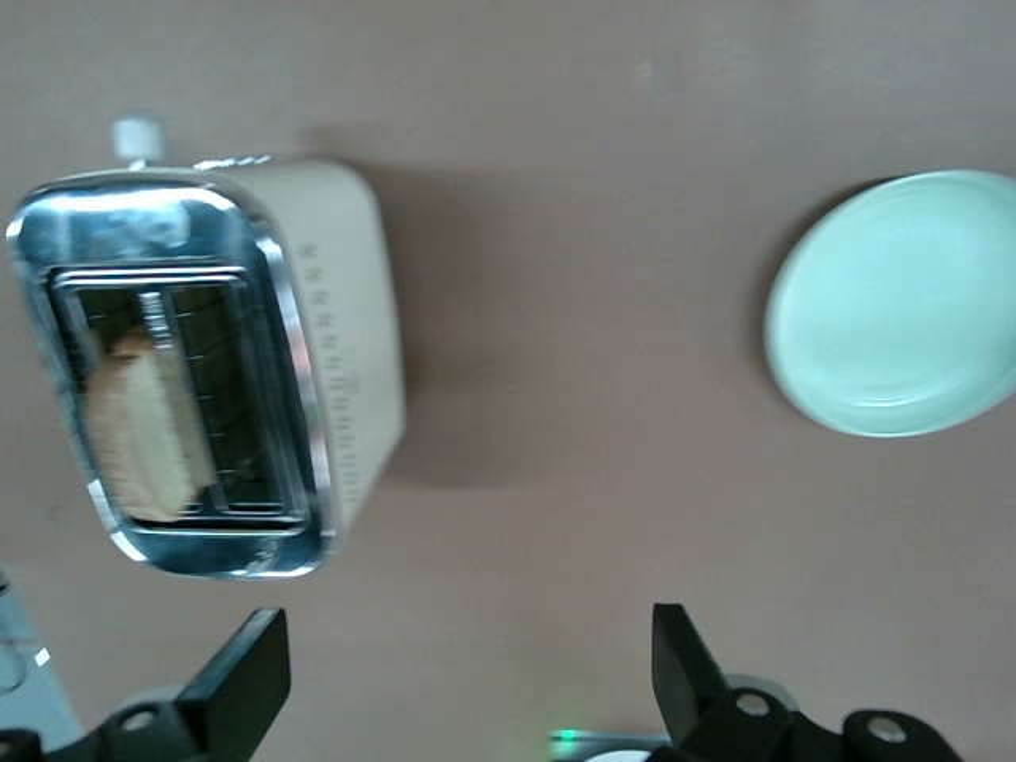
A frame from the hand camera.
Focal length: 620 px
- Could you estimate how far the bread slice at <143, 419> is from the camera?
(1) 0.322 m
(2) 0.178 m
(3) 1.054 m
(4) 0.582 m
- (1) 0.322 m
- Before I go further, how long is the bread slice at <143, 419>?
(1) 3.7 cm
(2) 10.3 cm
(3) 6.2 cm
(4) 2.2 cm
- (2) 10.3 cm
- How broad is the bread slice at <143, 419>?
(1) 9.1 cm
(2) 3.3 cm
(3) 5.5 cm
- (3) 5.5 cm
